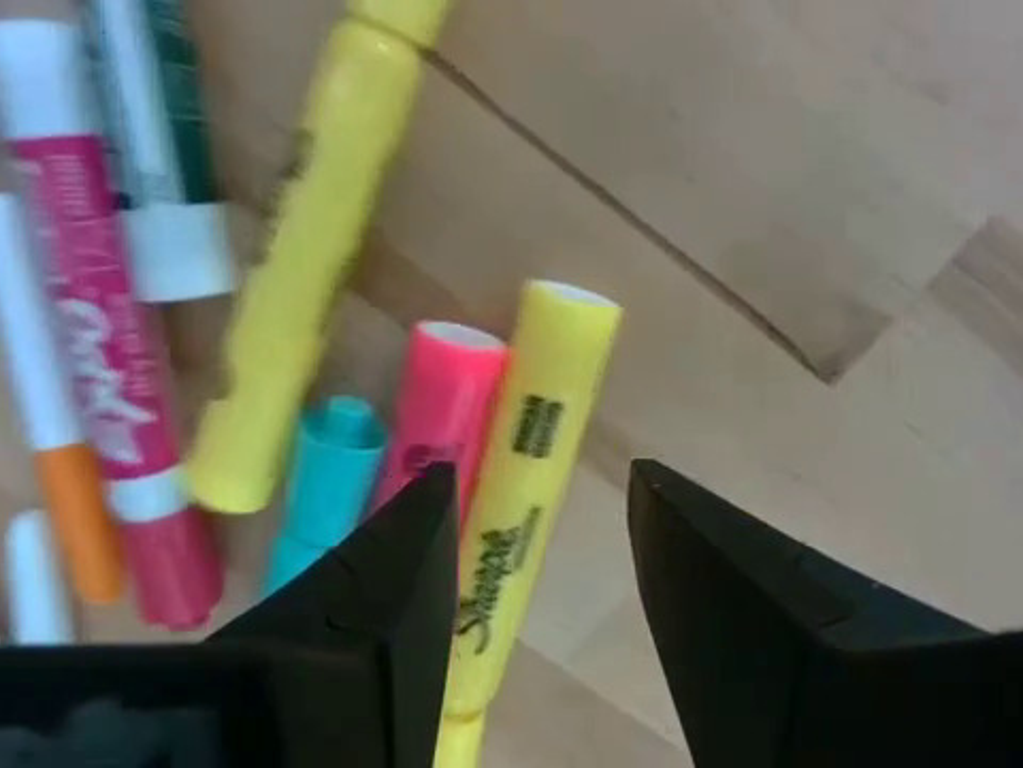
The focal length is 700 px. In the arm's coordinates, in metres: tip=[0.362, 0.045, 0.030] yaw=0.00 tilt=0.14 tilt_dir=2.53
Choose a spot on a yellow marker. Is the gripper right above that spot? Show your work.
Yellow marker: pixel (546, 385)
Going straight down, the gripper lands at: (559, 442)
Offset right in the image ≈ -0.003 m
Offset up in the image ≈ 0.011 m
Image right, in the arm's axes = (cos(yaw), sin(yaw)) = (cos(0.00), sin(0.00)) = (1.000, 0.000)
Image up, in the arm's axes = (-sin(yaw), cos(yaw)) = (0.000, 1.000)
Move = offset right × image right + offset up × image up = -0.003 × (1.000, 0.000) + 0.011 × (0.000, 1.000) = (-0.003, 0.011) m
Goal = tip + move = (0.362, 0.045) + (-0.003, 0.011) = (0.359, 0.056) m
Distance to move = √((-0.003)² + 0.011²) = 0.011 m
Lined up (within 0.02 m)? 0.011 < 0.02, so yes
